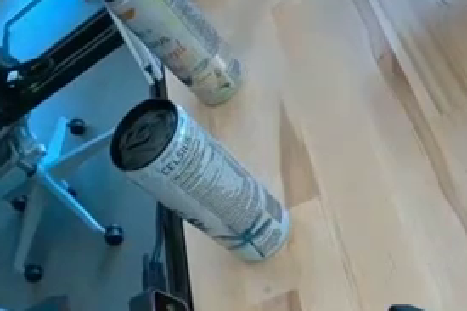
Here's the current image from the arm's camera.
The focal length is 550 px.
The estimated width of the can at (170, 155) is 5.4 centimeters.
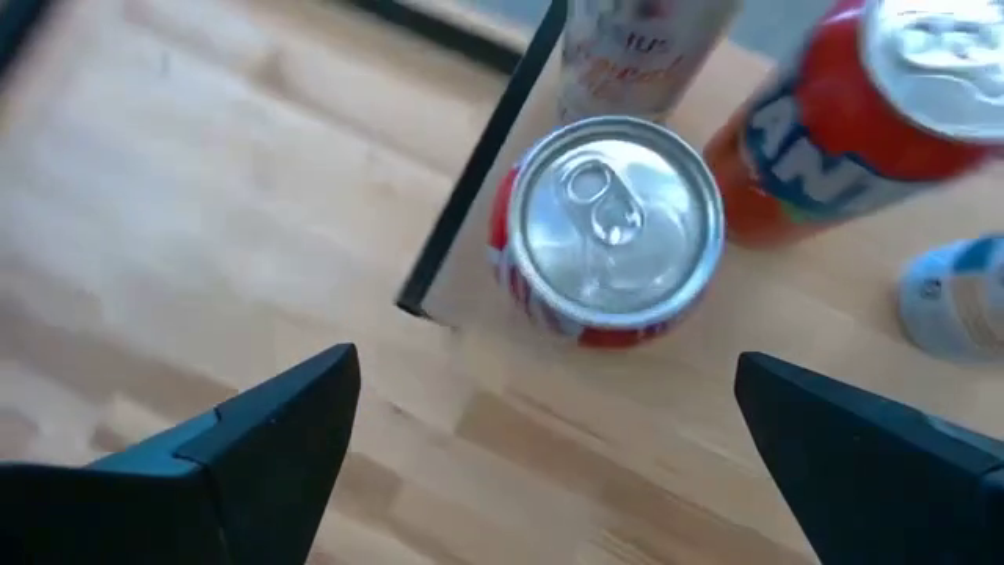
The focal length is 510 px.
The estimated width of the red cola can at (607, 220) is 6.1 centimeters.
